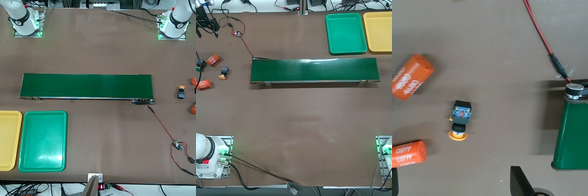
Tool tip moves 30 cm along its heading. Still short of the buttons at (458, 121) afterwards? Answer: nope
